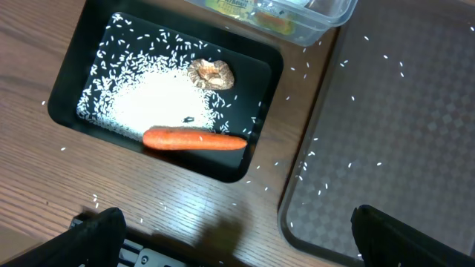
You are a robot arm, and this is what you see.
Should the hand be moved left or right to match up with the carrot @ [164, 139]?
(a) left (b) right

a

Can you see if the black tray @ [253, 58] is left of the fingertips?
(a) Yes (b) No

b

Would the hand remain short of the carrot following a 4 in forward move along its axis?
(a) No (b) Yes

b

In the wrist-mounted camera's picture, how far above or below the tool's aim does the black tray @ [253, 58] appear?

0.6 in up

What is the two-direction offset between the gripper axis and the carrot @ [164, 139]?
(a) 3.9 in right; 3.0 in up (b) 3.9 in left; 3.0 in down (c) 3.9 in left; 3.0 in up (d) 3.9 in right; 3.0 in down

b

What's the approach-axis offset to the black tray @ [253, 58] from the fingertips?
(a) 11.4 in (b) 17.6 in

a

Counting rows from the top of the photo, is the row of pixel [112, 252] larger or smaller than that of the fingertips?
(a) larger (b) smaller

a

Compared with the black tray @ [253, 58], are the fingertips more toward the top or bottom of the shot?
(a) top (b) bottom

b

